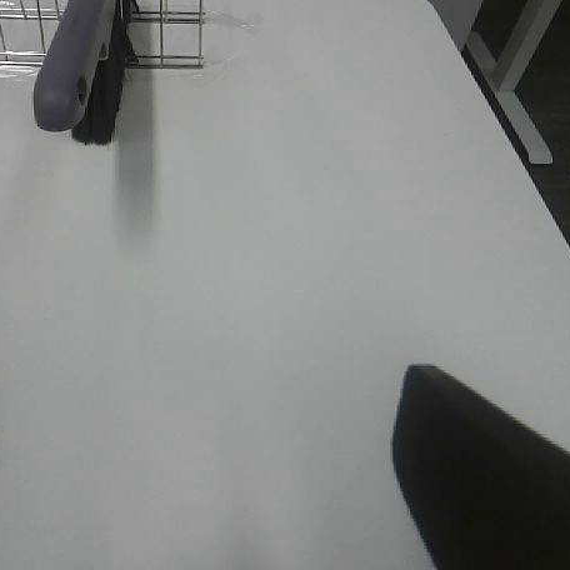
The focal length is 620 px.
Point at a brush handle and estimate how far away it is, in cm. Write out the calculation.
Position in the image: (78, 45)
Endpoints: (53, 39), (102, 58)
Apparent size = √((102 − 53)² + (58 − 39)²) = 53 px
Real size ≈ 3.4 cm
Depth = focal length × real size / apparent size = 620 × 3.4 / 53 = 39.8 cm
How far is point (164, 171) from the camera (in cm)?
50.4
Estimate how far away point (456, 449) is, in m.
0.098
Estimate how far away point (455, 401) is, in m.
0.101
